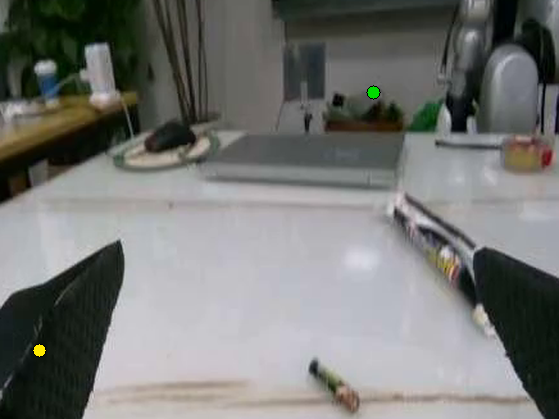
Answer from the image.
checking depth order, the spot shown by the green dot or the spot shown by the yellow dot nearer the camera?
the spot shown by the yellow dot
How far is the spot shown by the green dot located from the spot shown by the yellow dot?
242.4cm
